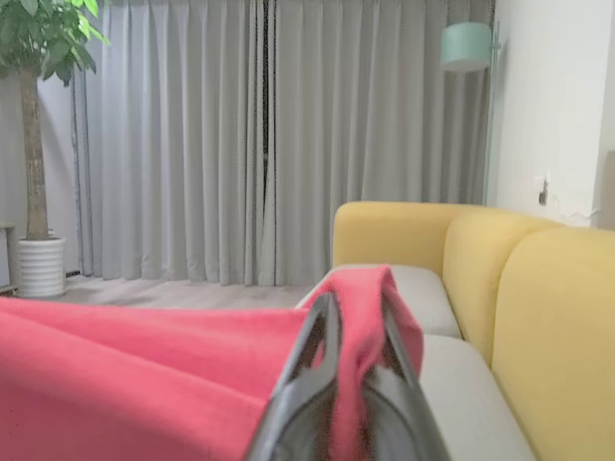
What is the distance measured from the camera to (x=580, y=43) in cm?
164.1

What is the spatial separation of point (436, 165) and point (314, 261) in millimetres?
1089

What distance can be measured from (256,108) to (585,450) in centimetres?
323.7

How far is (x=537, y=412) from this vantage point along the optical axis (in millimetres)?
868

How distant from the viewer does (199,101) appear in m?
3.63

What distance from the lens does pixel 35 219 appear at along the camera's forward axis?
3114mm

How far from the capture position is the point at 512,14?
2.75 m

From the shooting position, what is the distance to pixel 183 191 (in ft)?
12.08

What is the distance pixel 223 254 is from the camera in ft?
11.96

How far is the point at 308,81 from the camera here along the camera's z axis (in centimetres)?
349.4

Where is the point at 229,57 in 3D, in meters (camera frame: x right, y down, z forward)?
(-0.537, -1.207, 3.574)

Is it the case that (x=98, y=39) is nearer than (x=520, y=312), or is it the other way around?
(x=520, y=312)

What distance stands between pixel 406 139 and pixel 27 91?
2.36 metres

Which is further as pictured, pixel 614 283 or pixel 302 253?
pixel 302 253

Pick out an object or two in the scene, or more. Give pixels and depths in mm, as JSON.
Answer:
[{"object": "gray curtain", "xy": [223, 131], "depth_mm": 3609}]

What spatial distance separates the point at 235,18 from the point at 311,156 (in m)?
1.08

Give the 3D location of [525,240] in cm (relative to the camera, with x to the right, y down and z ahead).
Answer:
(57.4, 2.6, 125.5)

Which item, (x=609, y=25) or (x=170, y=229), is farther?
(x=170, y=229)
